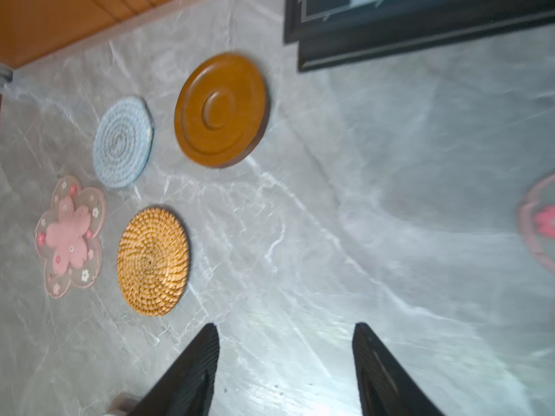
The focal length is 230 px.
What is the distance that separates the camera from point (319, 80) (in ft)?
0.675

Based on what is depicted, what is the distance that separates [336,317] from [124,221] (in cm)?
26.3

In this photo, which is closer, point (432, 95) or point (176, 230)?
point (432, 95)

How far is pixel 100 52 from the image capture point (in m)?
0.343

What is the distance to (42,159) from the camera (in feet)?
1.240

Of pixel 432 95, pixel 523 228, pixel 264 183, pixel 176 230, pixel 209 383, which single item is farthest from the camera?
pixel 176 230

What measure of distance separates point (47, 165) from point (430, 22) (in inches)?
20.09

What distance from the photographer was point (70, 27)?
37.9 cm

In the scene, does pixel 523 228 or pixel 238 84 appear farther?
pixel 238 84

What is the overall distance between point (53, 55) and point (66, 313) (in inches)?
15.32

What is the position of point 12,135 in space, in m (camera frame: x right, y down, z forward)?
(-0.465, -0.120, 0.424)

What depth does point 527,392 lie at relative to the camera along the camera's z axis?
137 millimetres

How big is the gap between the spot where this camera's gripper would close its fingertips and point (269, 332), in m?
0.120

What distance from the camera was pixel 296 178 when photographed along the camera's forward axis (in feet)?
0.677

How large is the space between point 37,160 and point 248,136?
392 mm

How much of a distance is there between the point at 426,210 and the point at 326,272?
0.085 meters

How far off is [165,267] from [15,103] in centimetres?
46.2

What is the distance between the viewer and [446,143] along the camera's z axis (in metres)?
0.163

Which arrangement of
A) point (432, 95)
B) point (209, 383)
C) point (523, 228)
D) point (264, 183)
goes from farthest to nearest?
point (264, 183) → point (432, 95) → point (523, 228) → point (209, 383)

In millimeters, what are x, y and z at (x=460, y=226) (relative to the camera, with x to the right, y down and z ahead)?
(126, 12, 156)

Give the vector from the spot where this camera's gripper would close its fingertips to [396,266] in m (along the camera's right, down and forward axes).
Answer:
(0.084, -0.009, 0.073)

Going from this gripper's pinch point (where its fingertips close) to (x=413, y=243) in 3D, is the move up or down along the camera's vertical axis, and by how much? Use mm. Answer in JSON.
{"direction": "up", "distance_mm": 25}

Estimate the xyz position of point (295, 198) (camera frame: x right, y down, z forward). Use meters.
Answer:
(0.016, -0.008, 0.205)

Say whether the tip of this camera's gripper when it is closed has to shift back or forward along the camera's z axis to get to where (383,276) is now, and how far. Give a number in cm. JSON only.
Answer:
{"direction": "forward", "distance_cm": 7.6}

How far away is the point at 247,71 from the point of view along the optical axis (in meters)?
0.224

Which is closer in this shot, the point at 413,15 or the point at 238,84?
the point at 413,15

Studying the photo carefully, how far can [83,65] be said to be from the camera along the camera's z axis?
0.357 meters
